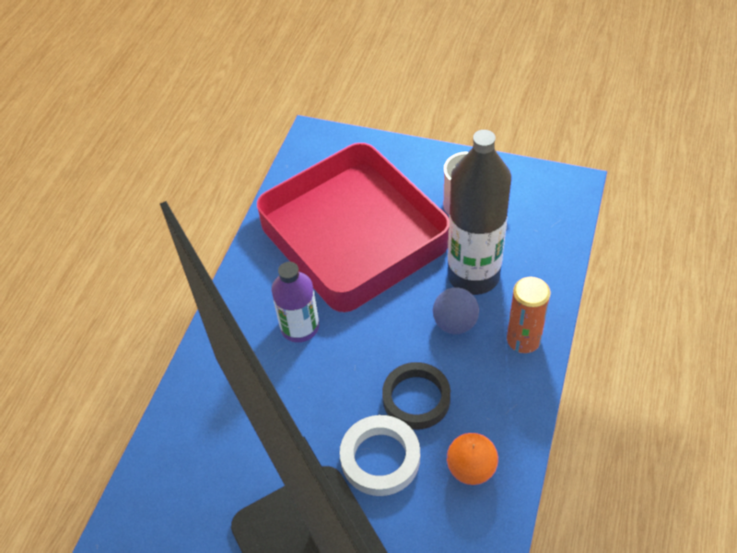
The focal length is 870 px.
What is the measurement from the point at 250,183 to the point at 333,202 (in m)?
1.067

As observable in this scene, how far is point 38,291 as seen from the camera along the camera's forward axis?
237.3 centimetres

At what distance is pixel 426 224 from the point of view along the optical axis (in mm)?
1515

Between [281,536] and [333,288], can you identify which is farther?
[333,288]

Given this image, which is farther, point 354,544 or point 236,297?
point 236,297

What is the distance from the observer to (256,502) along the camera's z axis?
1.217 m

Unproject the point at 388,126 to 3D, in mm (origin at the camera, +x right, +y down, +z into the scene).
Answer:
(61, -462, 2691)

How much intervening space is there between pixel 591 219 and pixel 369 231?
1.261 feet

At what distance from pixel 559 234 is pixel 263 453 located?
62.3 cm

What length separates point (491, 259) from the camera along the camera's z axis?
1356 mm

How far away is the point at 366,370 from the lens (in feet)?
4.424

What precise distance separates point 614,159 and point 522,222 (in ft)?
3.837

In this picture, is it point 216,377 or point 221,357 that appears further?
point 216,377

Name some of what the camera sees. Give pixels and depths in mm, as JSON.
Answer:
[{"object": "bin", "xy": [354, 226], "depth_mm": 1520}, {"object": "bottle", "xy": [295, 303], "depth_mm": 1302}, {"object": "can", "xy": [528, 314], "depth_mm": 1264}]

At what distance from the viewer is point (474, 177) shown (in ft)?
4.024

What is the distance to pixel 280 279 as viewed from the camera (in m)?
1.296

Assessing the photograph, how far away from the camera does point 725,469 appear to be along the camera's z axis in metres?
1.969

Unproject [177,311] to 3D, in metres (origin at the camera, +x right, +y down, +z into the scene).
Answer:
(-0.507, 0.092, 2.311)
